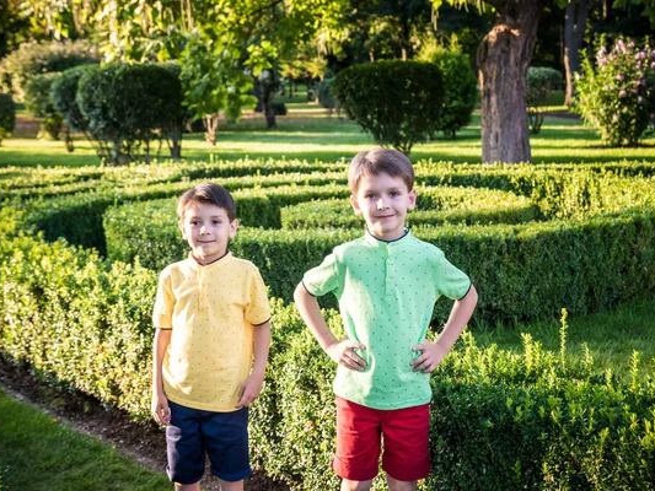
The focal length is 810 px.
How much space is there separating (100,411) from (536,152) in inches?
642

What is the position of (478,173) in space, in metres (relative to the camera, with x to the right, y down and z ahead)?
(2.04, -0.97, 10.88)

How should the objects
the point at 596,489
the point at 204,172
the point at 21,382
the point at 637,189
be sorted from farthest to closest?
1. the point at 204,172
2. the point at 637,189
3. the point at 21,382
4. the point at 596,489

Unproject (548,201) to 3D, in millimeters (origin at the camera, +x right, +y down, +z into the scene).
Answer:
(2839, -560, 10320)

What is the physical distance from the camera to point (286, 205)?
9364 mm

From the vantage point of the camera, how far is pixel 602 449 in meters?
2.91

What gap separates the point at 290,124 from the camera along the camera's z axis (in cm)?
3783

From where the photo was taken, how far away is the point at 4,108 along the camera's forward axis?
90.0 ft

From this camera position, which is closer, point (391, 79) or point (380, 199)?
point (380, 199)

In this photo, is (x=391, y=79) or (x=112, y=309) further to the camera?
(x=391, y=79)

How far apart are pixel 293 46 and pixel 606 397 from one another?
440 inches

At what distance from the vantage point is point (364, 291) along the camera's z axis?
3079 millimetres

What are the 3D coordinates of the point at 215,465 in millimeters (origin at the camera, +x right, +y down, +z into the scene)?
(-468, 923, 3375)

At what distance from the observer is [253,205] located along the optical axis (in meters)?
9.16

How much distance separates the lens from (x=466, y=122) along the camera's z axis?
2738cm

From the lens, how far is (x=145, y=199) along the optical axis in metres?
10.1

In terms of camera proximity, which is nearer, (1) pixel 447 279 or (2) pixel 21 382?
(1) pixel 447 279

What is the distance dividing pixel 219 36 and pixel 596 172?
574 centimetres

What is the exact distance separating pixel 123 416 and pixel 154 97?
1340 cm

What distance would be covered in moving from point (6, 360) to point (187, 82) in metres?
10.5

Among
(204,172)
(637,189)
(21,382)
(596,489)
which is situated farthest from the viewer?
(204,172)

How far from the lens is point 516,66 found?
43.4 feet

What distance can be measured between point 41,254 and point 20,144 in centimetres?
2517
